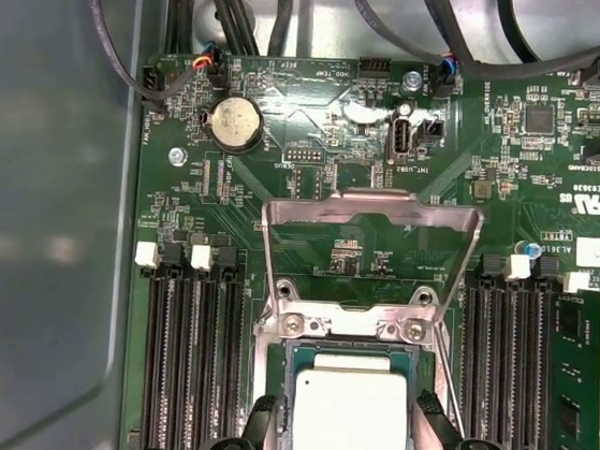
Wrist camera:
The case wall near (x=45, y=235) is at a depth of 12.6 centimeters.
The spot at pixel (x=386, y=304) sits 16.6 centimeters from the camera.
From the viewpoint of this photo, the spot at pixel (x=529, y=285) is 15.8 centimeters away.
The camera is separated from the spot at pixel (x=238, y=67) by 17.7 centimeters.
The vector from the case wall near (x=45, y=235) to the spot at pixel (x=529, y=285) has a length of 16.6 centimeters.
